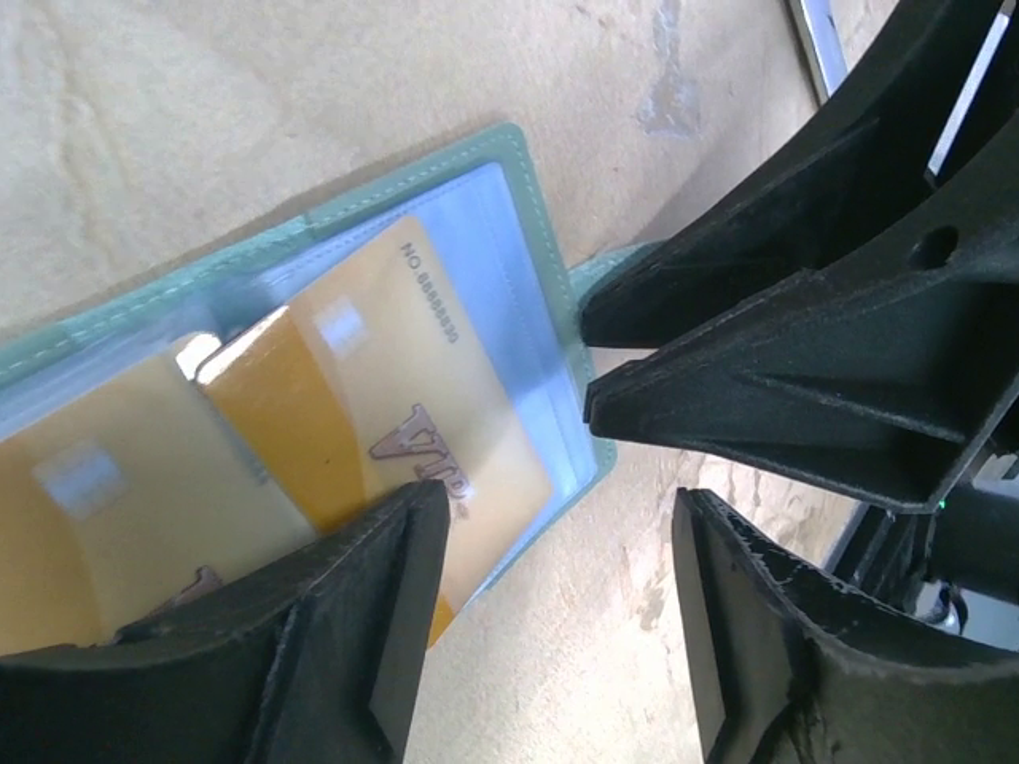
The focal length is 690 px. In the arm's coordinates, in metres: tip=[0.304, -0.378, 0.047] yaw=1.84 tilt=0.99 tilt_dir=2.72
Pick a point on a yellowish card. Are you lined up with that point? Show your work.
Yellowish card: at (117, 510)
Going straight down, the gripper lands at: (475, 470)
Offset right in the image ≈ -0.075 m
Offset up in the image ≈ 0.008 m, after correcting for the viewing angle (in raw pixels, the point is below the landing spot)
Image right, in the arm's axes = (cos(yaw), sin(yaw)) = (cos(1.84), sin(1.84)) = (-0.266, 0.964)
Image up, in the arm's axes = (-sin(yaw), cos(yaw)) = (-0.964, -0.266)
Move = offset right · image right + offset up · image up = -0.075 · (-0.266, 0.964) + 0.008 · (-0.964, -0.266) = (0.012, -0.074) m
Goal = tip + move = (0.304, -0.378) + (0.012, -0.074) = (0.316, -0.452) m
Distance to move = √(0.012² + (-0.074)²) = 0.075 m
Lined up (within 0.02 m)? 0.075 ≥ 0.02, so no
